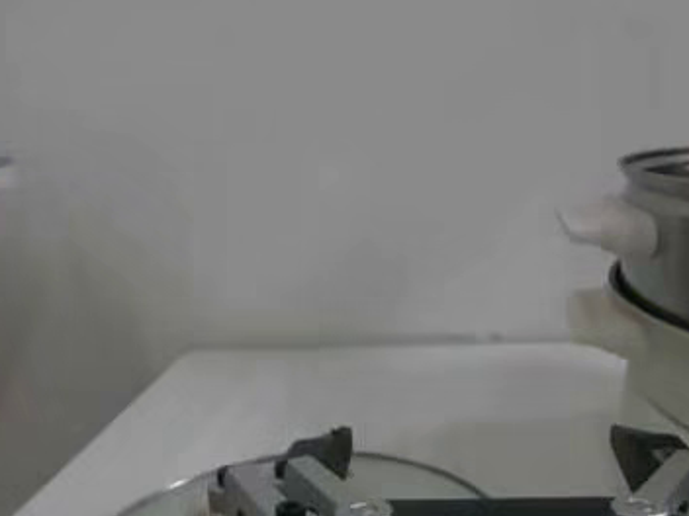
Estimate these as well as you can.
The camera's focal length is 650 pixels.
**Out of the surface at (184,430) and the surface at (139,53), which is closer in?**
the surface at (184,430)

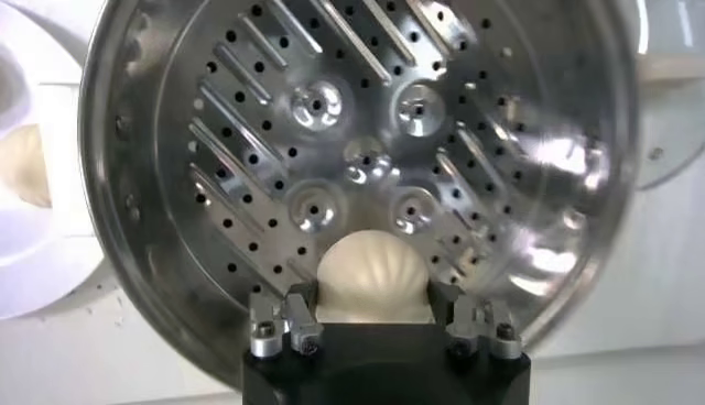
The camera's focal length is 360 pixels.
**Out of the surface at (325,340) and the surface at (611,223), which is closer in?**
the surface at (325,340)

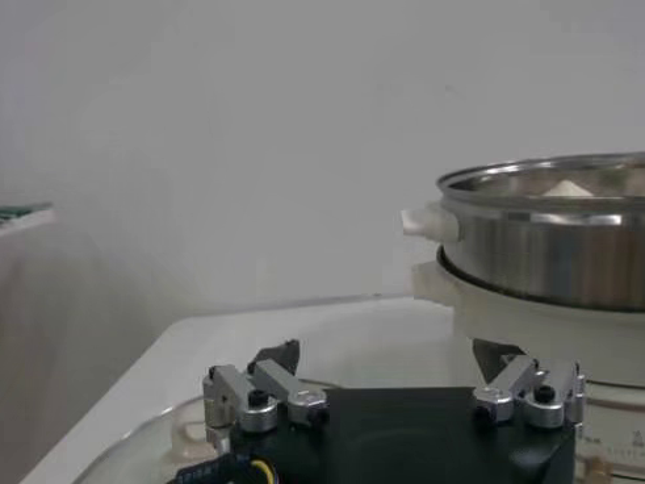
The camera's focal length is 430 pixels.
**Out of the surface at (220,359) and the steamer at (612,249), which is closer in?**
the steamer at (612,249)

